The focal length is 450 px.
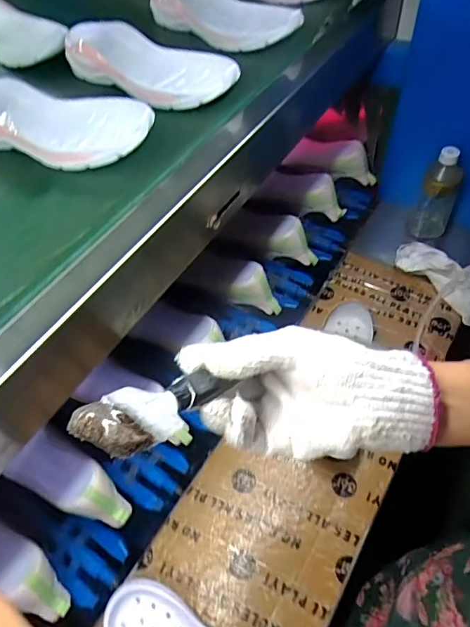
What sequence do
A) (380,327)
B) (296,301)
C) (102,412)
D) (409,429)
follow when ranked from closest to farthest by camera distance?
(102,412) → (409,429) → (380,327) → (296,301)

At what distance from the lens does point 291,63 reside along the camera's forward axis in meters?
0.554

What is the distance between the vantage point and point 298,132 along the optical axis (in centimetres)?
88.5

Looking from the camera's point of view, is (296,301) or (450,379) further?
(296,301)

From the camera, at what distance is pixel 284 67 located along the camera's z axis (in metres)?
0.557

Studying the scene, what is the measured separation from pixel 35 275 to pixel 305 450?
0.269 meters

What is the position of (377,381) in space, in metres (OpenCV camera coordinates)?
(0.089, 0.042, 0.279)

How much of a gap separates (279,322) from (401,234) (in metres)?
0.324

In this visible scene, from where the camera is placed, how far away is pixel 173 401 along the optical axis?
255mm

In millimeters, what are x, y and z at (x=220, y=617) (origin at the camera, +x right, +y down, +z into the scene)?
(-17, 363, 545)

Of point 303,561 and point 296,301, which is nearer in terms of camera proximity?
point 303,561

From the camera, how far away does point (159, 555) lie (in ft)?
1.944

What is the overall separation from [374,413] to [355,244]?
731mm

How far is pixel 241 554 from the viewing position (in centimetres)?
58.5

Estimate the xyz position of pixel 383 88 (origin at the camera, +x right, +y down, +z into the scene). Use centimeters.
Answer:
(25.1, -37.9, 73.6)

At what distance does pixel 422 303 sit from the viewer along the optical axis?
76.6 cm

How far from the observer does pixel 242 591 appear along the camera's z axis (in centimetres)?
56.1

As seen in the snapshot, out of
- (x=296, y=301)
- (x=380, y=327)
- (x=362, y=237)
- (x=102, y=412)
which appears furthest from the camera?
(x=362, y=237)

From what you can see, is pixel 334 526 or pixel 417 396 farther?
pixel 334 526

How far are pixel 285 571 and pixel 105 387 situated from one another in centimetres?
35.3

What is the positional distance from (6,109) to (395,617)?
70.6 centimetres

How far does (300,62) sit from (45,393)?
611mm

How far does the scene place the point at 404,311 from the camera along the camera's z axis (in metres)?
0.764
